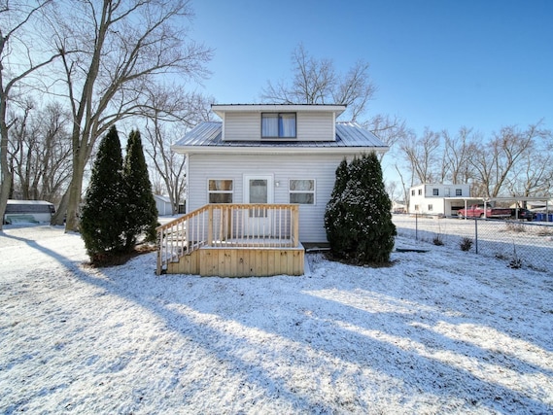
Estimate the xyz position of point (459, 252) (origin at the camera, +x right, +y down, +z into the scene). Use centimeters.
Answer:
(577, 141, 781)

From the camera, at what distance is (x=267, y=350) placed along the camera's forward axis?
9.14ft

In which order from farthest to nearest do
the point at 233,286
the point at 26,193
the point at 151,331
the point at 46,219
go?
the point at 26,193, the point at 46,219, the point at 233,286, the point at 151,331

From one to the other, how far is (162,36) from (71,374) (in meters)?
16.0

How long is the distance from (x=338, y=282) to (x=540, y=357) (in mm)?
2840

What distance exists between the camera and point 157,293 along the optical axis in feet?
14.8

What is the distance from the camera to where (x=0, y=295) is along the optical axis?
4.42 metres

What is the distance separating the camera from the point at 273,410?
1992 mm

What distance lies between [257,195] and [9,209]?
75.2ft

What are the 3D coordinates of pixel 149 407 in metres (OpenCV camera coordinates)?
(-1.02, 1.61, 2.02)

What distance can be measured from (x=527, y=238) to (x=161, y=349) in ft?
50.0

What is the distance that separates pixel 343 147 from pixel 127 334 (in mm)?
6512

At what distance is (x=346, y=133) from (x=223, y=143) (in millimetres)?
4378

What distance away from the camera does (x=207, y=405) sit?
2.04 m

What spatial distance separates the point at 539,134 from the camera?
1376 inches

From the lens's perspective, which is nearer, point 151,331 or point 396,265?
point 151,331

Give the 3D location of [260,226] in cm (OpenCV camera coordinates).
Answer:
(-45, 57, 733)

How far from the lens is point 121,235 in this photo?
6.41 metres

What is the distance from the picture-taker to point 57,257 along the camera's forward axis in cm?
721

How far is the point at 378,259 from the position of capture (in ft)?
20.0

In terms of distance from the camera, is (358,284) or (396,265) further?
(396,265)

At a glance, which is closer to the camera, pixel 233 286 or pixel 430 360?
pixel 430 360

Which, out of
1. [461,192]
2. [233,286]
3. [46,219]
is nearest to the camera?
[233,286]
